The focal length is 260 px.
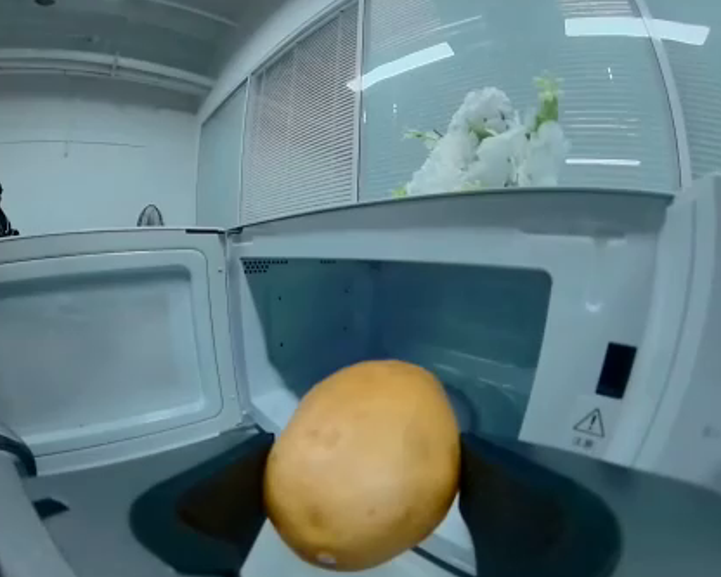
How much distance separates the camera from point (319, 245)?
181 millimetres

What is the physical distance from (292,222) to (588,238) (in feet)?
0.612

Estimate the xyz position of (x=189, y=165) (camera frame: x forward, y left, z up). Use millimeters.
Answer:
(2340, 1763, 1303)

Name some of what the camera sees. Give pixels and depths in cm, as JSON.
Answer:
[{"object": "food", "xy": [364, 461], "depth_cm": 6.0}]

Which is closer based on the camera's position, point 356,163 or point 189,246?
point 189,246

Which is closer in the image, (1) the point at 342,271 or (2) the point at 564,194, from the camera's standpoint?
(2) the point at 564,194

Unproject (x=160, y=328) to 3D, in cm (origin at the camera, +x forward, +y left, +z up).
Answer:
(23.3, 20.9, -3.8)

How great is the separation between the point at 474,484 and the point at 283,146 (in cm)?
163.3

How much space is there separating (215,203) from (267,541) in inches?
94.06

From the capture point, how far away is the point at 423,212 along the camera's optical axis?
126mm

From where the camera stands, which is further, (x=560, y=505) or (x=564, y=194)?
(x=564, y=194)

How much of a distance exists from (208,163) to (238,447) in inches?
107.89

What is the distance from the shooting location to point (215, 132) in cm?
202.1

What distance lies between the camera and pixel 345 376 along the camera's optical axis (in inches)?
3.61

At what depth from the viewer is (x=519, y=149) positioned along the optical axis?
15.1cm

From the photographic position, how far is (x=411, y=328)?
17.62 inches

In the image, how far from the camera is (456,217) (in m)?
0.115

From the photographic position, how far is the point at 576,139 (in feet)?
1.789
